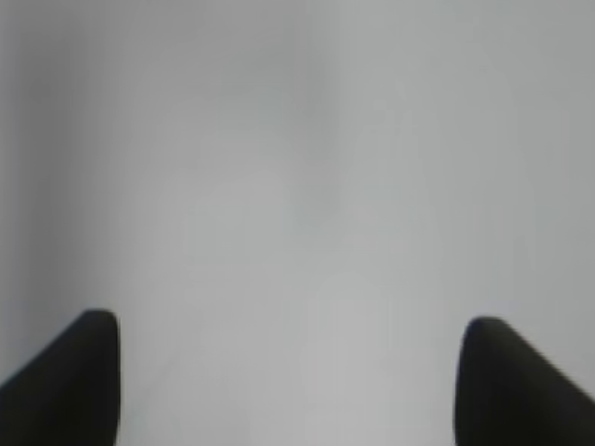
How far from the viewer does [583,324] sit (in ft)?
1.235

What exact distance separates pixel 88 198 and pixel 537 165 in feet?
0.736

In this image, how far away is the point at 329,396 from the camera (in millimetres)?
375

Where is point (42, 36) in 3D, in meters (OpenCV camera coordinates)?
(-0.126, -0.092, 0.353)

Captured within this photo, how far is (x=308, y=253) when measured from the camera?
0.368 meters

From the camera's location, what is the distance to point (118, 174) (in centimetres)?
36.1

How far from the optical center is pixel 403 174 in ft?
1.201

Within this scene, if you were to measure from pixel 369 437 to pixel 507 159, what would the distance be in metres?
0.155

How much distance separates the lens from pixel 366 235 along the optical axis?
1.209 ft

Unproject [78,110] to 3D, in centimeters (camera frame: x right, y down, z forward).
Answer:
(-10.9, -5.6, 35.7)

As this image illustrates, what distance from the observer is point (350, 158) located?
1.196ft

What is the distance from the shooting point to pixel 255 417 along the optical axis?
0.375 metres

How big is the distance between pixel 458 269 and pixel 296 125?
0.109 m

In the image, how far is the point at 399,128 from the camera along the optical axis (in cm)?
36.4

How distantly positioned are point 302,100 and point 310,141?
2.1 centimetres

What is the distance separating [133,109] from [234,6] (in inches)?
2.82

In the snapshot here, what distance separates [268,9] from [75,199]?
135mm

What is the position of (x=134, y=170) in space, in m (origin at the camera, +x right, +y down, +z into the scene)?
(-0.081, -0.026, 0.361)
